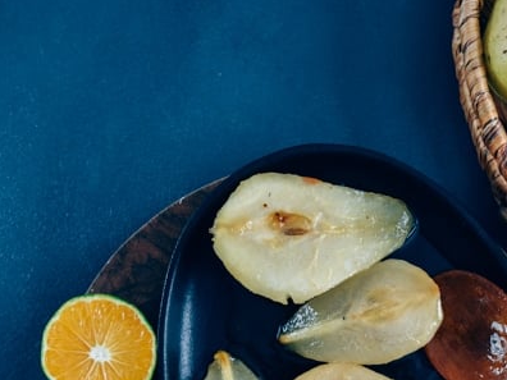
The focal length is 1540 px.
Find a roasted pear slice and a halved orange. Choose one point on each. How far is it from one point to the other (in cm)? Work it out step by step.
Roasted pear slice: pixel (305, 233), depth ≈ 74.8 cm
Halved orange: pixel (99, 351), depth ≈ 77.0 cm
Offset in the image plane ≈ 11.9 cm
Depth offset = 77.0 - 74.8 = 2.2 cm
Distance = √(offset in the image plane² + depth offset²) = √(11.9² + 2.2²) = 12.1 cm
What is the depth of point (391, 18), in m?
0.830
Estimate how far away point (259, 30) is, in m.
0.831
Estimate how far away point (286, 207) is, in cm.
74.9
